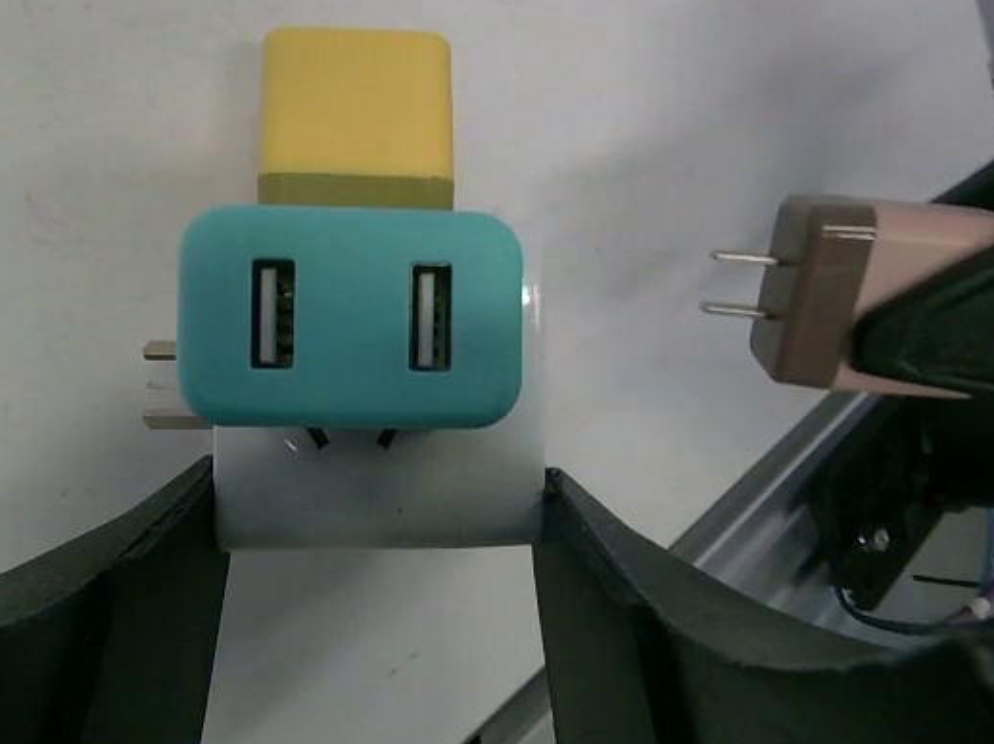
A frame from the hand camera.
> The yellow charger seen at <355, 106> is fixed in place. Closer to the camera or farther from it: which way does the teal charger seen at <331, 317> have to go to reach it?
Farther.
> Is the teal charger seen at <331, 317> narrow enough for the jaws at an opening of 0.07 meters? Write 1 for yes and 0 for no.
1
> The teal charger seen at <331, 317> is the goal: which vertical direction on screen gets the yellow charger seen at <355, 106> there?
Down.
